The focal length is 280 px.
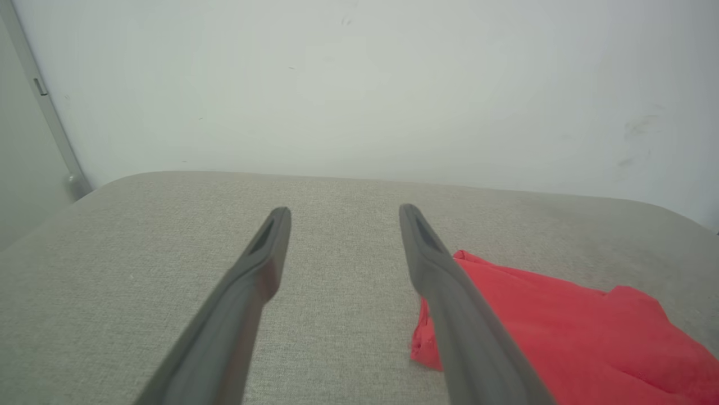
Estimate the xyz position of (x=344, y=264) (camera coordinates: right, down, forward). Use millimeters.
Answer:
(-14, 77, 300)

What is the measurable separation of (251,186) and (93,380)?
0.993ft

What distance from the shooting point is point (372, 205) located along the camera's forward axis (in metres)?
0.412

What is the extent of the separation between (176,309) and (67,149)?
72.0 cm

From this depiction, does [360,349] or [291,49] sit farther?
[291,49]

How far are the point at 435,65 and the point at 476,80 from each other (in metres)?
0.098

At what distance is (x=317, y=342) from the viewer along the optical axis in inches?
8.91

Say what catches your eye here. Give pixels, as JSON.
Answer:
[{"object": "garment", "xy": [561, 332]}]

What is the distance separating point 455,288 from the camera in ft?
0.223

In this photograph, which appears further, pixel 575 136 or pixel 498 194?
pixel 575 136

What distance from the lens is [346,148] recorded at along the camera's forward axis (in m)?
0.663

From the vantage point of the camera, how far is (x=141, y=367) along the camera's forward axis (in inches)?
7.80

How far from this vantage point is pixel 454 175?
703 millimetres

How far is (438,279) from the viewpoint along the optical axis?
0.236ft

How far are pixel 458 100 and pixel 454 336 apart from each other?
63.4cm

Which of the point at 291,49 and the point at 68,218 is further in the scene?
the point at 291,49

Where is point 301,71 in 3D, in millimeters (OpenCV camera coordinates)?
(-118, -256, 578)

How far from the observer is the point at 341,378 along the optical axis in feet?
0.678
